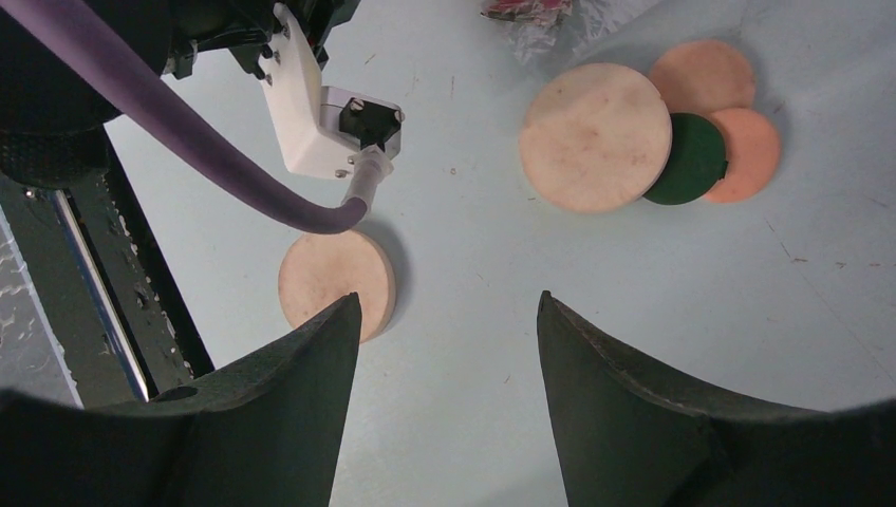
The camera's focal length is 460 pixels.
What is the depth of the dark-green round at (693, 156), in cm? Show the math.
Real size ~ 4.8 cm
Endpoints: (678, 203), (706, 120)
Size in pixels = sqrt((706 - 678)**2 + (203 - 120)**2) = 88 px
Depth = focal length * real size / size in pixels = 460 * 4.8 / 88 = 25.1 cm
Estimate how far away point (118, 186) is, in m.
0.393
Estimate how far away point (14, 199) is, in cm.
41.9
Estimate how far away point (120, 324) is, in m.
0.390
